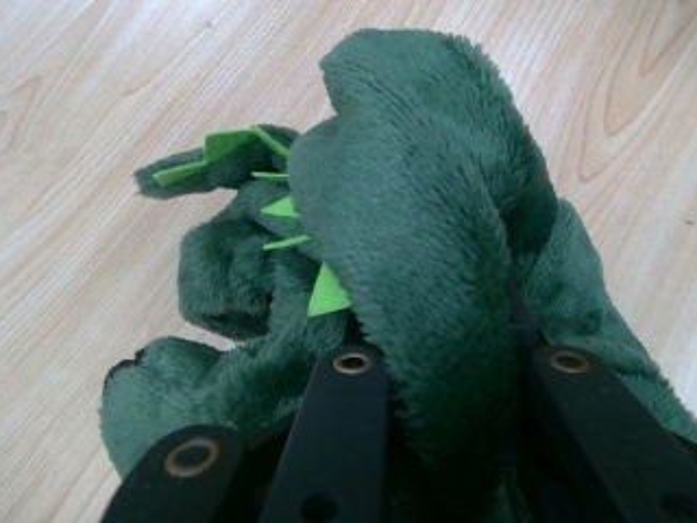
<question>What's the spatial distance between pixel (661, 103) and pixel (480, 365) (millimetres)? No need to be exact.</question>
<answer>218 millimetres.</answer>
<question>How far off is pixel (277, 118) from whoever took this picture (millimetres)? No need to be exact.</question>
<answer>242 millimetres.</answer>
<question>What is the true 3D distance from pixel (554, 386) to pixel (584, 123) (millimetres)? No need to be exact.</question>
<answer>197 millimetres.</answer>
<question>In three-dimensional space, how far apart are pixel (495, 382) and pixel (277, 118) (millimetres)? No need to be exact.</question>
<answer>200 millimetres.</answer>
<question>What is the depth value of pixel (554, 386) (millimetres)? No need to be exact.</question>
<answer>66 millimetres.</answer>
<question>pixel (661, 103) vs pixel (480, 365), which is further away</question>
<answer>Pixel (661, 103).</answer>
<question>What distance is pixel (584, 123) from the camera at (millimetres)? No need to be exact.</question>
<answer>221 millimetres.</answer>
<question>Estimate depth: pixel (495, 382). (in millimetres) No need to be exact.</question>
<answer>73 millimetres.</answer>
